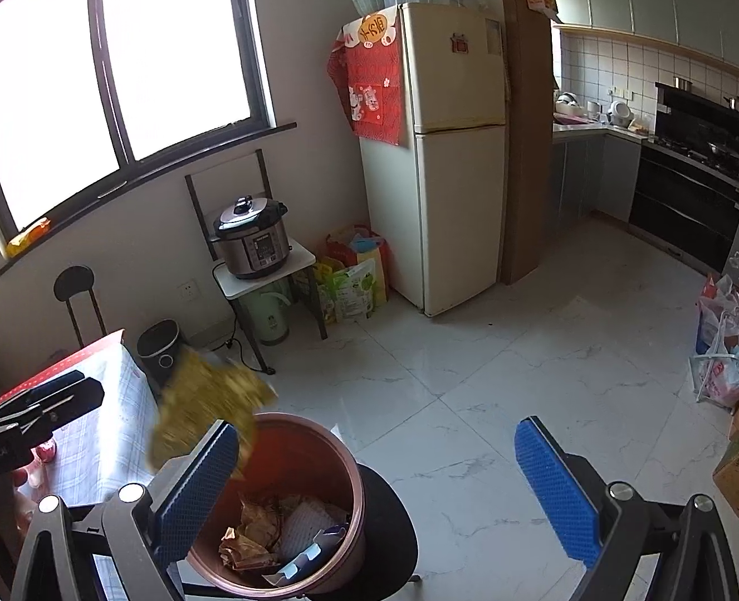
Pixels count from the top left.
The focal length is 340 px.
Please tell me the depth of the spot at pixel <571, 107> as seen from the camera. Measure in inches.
85.2 in
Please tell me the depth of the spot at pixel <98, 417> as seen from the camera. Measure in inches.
15.7 in
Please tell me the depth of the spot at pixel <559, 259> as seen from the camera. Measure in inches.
75.5 in
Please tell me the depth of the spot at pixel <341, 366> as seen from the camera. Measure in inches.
57.0 in
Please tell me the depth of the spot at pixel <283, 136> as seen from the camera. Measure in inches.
55.5 in
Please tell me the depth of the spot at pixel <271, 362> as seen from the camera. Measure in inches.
59.1 in
